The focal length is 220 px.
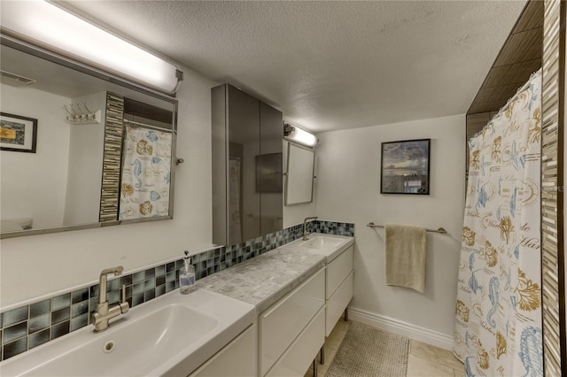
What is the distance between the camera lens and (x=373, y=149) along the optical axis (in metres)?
2.47

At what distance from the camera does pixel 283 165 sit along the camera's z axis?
87.4 inches

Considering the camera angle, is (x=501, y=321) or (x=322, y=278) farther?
(x=322, y=278)

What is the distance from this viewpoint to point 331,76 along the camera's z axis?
1402mm

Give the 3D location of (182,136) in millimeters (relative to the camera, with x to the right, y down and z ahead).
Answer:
(-600, -309, 1311)

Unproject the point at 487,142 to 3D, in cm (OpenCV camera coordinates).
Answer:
(128, -29, 138)

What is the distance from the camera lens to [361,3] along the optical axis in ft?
2.76

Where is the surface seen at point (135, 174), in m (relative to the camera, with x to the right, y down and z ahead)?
(-0.73, -0.07, 1.09)

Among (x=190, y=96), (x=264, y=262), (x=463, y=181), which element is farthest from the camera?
(x=463, y=181)

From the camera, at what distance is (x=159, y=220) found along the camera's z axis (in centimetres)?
120

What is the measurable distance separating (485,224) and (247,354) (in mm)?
1591

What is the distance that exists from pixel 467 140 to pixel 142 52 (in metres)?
2.58

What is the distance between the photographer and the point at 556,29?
53 centimetres

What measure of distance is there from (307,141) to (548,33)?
1.98 m

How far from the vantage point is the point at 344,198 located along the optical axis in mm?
2641

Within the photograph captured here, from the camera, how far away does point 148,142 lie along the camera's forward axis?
1.13 metres

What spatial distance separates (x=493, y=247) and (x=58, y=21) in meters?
2.29

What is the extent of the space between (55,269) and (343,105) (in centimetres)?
202

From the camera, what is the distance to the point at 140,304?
1.09 m

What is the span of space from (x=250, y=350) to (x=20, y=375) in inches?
30.2

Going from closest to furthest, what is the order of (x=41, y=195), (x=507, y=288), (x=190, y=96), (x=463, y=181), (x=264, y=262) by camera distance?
(x=41, y=195)
(x=507, y=288)
(x=190, y=96)
(x=264, y=262)
(x=463, y=181)

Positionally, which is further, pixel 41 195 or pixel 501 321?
pixel 501 321

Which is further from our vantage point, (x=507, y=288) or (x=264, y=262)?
(x=264, y=262)
